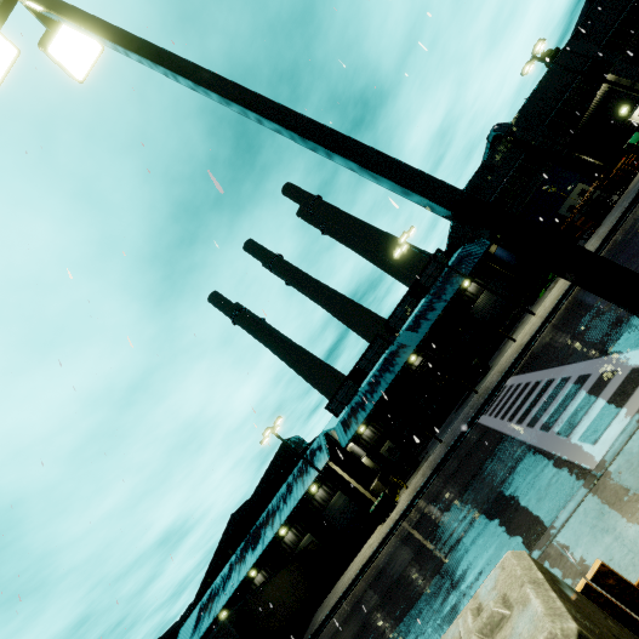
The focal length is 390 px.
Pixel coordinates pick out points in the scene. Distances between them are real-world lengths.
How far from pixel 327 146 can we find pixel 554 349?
51.6 ft

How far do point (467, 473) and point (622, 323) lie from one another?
24.8 feet

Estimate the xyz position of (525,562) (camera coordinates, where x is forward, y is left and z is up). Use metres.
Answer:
(2.31, -1.21, -1.43)

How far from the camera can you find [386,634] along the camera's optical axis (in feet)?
35.8

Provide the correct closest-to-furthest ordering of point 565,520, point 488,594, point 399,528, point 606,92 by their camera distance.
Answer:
point 488,594 < point 565,520 < point 399,528 < point 606,92

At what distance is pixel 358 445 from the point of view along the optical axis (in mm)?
41240

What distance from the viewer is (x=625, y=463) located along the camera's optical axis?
5.81 m

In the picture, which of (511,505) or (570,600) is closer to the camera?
(570,600)

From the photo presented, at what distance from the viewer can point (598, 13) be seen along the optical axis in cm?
3658

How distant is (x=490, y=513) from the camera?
10.1 metres

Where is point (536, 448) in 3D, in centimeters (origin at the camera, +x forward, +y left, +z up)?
(1031, -559, -336)

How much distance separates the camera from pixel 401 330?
144ft

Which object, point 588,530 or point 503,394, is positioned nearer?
point 588,530

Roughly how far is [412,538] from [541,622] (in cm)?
1640

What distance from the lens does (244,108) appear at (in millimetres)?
3642

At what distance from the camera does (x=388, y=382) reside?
36.3 meters

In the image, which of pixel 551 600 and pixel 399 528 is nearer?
pixel 551 600

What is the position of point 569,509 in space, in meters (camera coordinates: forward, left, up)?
(6.23, -3.89, -3.00)

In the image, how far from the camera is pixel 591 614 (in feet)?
6.68

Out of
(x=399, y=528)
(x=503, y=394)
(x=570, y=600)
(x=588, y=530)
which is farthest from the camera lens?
(x=399, y=528)

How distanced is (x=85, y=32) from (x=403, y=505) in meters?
24.1

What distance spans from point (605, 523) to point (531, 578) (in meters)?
4.32

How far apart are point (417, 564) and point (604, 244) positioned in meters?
18.5
